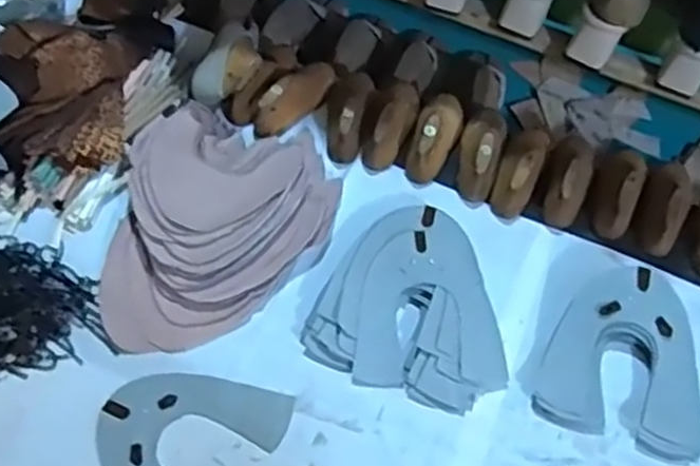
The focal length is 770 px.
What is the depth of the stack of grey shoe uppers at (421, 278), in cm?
79.7
